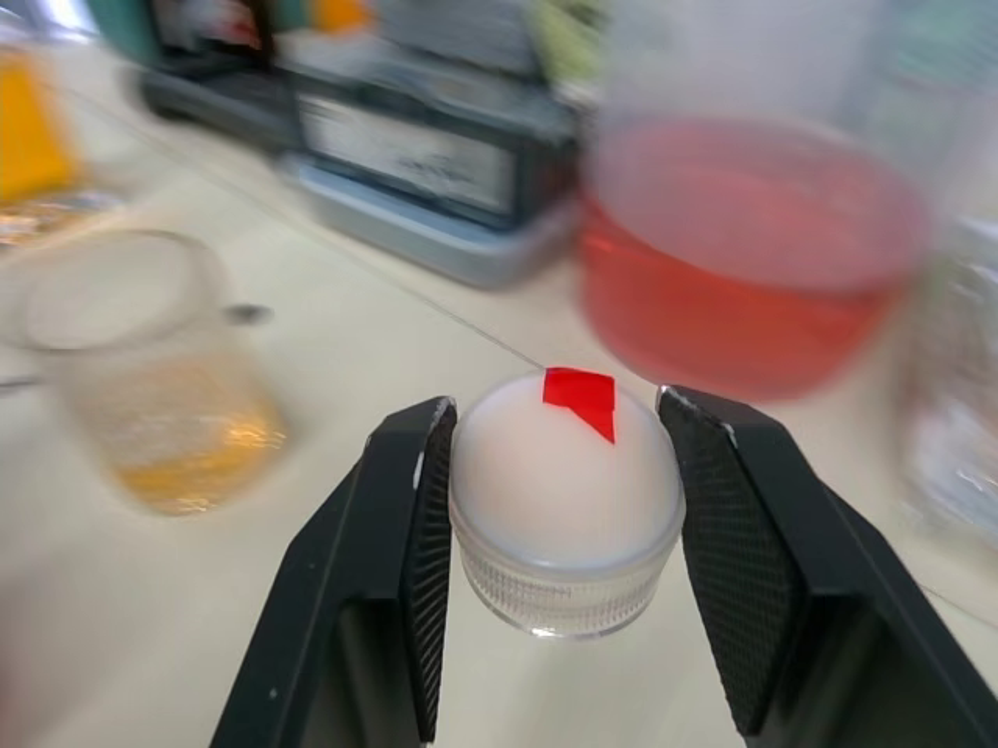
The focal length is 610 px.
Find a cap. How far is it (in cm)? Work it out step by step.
Location: (565, 501)
Edges: (568, 368), (568, 638)
Span in pixels = 638 - 368 = 270 px
Actual span ≈ 3.9 cm
Distance from the camera = focal length × actual span / span in pixels = 610 × 3.9 / 270 = 8.8 cm
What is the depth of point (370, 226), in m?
0.365
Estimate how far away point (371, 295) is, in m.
0.352
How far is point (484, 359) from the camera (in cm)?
32.0
